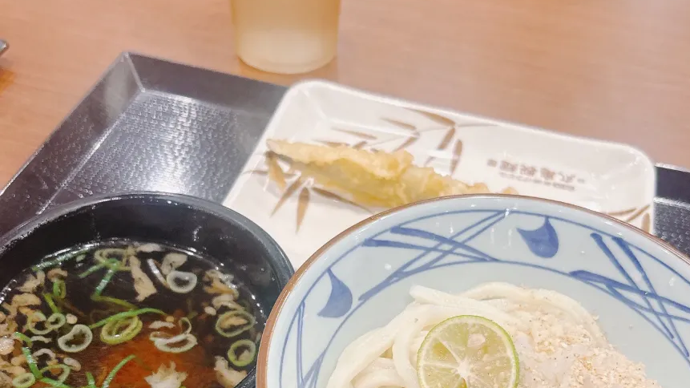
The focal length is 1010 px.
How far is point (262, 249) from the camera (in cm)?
40.0
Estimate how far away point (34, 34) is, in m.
0.583
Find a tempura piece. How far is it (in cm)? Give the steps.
Pixel: (368, 173)
Edges: (269, 149), (512, 190)
Span in pixels = √((512 - 269)² + (190 - 149)²) = 246 px
True span ≈ 12.0 cm
Distance from the camera = focal length · true span / span in pixels = 1010 · 12.0 / 246 = 49.3 cm
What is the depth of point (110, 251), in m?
0.425
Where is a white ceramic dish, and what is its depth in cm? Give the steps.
Pixel: (439, 151)
Edges: (250, 160), (654, 167)
Span in pixels = √((654 - 250)² + (167 - 160)²) = 404 px
True span ≈ 20.5 cm
Distance from the camera = focal length · true span / span in pixels = 1010 · 20.5 / 404 = 51.2 cm
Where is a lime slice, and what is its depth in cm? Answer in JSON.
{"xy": [467, 365], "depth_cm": 36.1}
